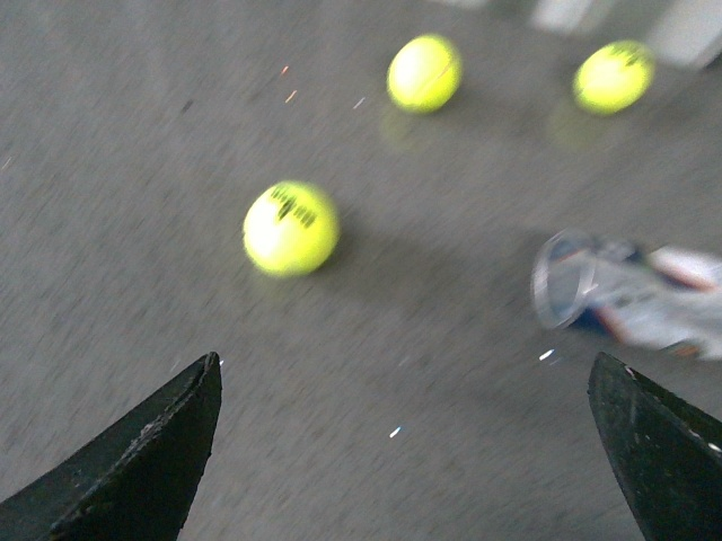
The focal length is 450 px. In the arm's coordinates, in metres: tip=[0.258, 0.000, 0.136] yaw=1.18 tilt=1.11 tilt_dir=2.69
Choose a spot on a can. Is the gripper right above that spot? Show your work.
Can: pixel (632, 294)
Spot straight below the gripper: (324, 501)
Error right in the picture ≈ 0.213 m
Error up in the picture ≈ 0.133 m
Picture right, in the arm's axes = (cos(yaw), sin(yaw)) = (cos(1.18), sin(1.18)) = (0.381, 0.925)
Picture up, in the arm's axes = (-sin(yaw), cos(yaw)) = (-0.925, 0.381)
Move = error right × picture right + error up × picture up = 0.213 × (0.381, 0.925) + 0.133 × (-0.925, 0.381) = (-0.042, 0.248) m
New position = tip + move = (0.258, 0.000) + (-0.042, 0.248) = (0.216, 0.248) m
Distance to move = √((-0.042)² + 0.248²) = 0.252 m
Lined up (within 0.02 m)? 0.252 ≥ 0.02, so no
